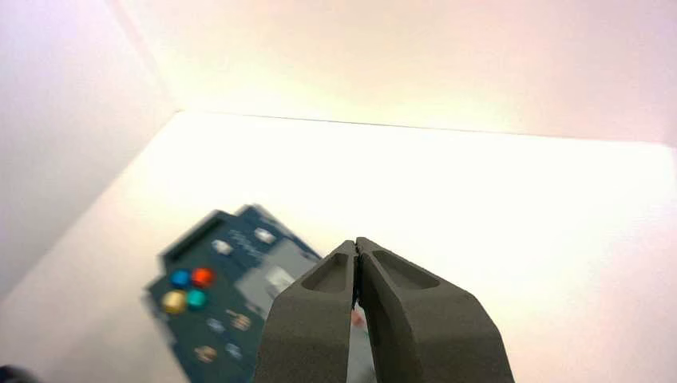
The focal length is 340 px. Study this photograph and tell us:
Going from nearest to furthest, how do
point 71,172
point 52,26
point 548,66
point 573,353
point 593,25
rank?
1. point 573,353
2. point 593,25
3. point 548,66
4. point 52,26
5. point 71,172

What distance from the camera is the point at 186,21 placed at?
2.418ft

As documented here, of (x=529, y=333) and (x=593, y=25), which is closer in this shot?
(x=529, y=333)

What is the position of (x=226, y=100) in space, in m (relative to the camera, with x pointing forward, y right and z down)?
(0.883, -0.279, -0.244)

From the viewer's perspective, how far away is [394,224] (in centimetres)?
58.4

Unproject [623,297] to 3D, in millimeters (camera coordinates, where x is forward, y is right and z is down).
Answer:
(437, 376, 135)

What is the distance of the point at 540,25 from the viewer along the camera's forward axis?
1.656 ft

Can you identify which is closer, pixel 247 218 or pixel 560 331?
pixel 560 331

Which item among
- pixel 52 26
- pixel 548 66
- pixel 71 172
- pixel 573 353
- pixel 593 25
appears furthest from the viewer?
pixel 71 172

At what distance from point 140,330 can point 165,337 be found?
0.15m

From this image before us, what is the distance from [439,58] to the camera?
0.60 metres

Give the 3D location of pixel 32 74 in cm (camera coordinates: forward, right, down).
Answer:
(65.6, -58.6, -23.2)

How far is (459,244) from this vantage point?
53.4 cm

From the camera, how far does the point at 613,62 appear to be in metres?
0.51

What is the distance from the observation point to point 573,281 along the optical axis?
0.46 meters

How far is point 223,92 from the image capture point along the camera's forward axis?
870mm

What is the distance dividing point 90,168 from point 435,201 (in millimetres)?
773

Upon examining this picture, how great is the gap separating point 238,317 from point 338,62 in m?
0.51

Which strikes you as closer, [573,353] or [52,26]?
[573,353]

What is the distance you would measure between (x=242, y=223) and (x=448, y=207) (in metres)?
0.35

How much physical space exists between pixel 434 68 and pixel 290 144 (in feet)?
1.15

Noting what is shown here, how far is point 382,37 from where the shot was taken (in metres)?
0.61

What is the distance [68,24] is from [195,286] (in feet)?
2.10
